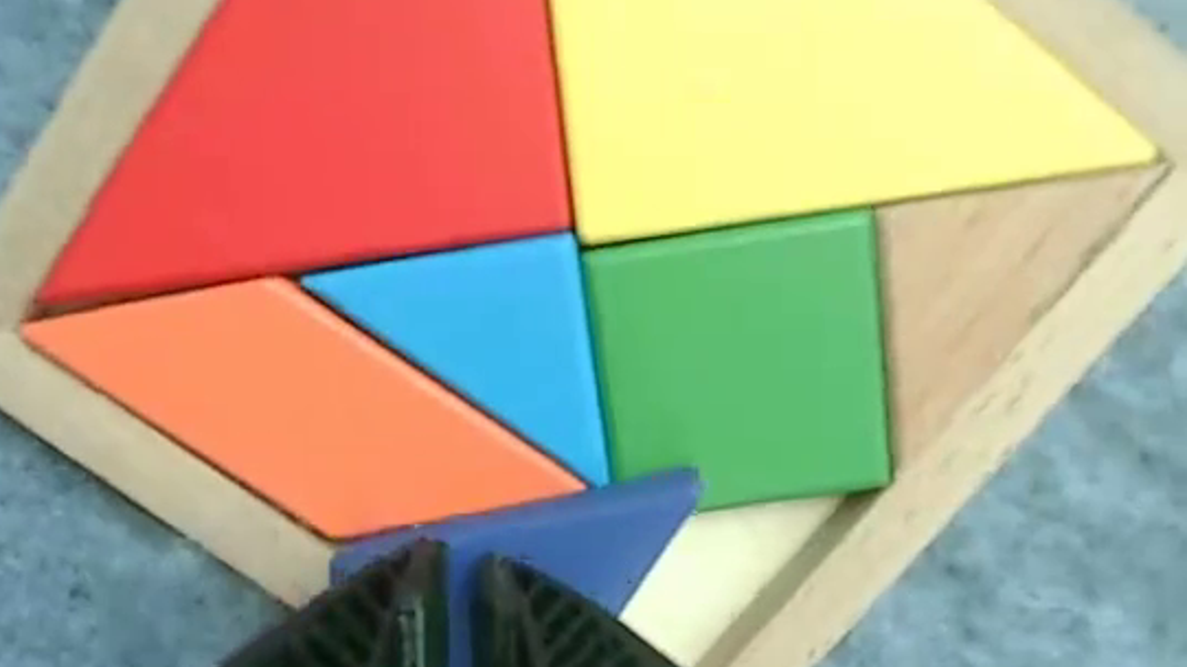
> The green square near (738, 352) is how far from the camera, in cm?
Roughly 12 centimeters.
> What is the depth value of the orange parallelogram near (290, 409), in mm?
Roughly 127 millimeters.
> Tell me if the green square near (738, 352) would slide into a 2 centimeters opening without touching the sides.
Nope.
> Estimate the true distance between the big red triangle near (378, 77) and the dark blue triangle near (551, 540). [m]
Roughly 0.06 meters.
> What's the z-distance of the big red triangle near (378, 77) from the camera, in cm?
Roughly 12 centimeters.
